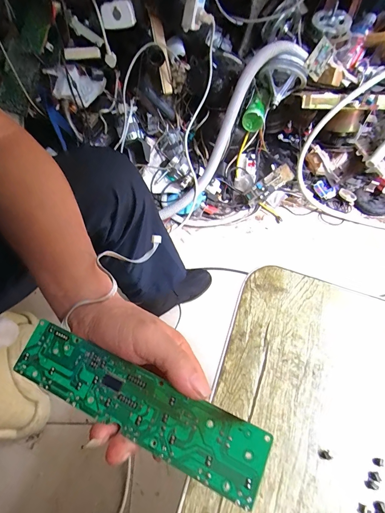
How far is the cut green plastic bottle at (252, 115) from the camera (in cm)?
92.9
